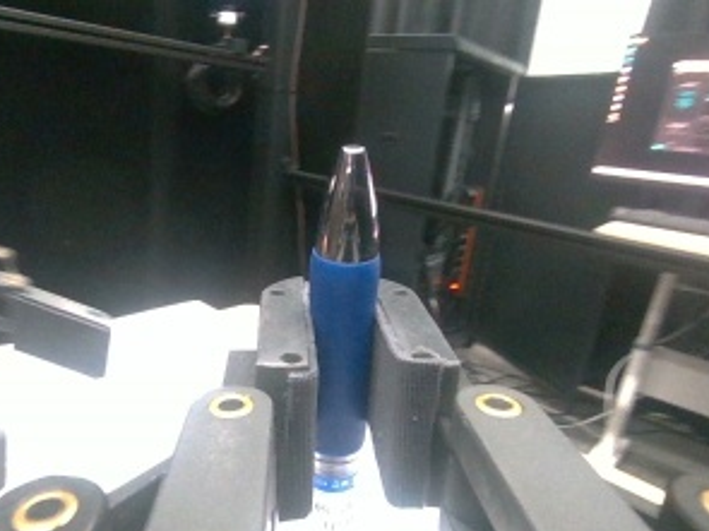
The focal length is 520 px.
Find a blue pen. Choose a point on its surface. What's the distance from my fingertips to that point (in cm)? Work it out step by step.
Where the fingertips would meet: at (321, 328), depth ≈ 11.2 cm
Blue pen: at (344, 258), depth ≈ 8.6 cm
Forward = object depth − fingertip depth = 8.6 − 11.2 = -2.6 cm
Right of the fingertips ≈ 0.2 cm
Down from the fingertips ≈ -1.3 cm
Straight-line distance = √(forward² + right² + down²) = √((-2.6)² + 0.2² + (-1.3)²) = 2.9 cm
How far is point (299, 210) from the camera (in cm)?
152.1
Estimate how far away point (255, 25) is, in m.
1.308
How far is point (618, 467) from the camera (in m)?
1.584
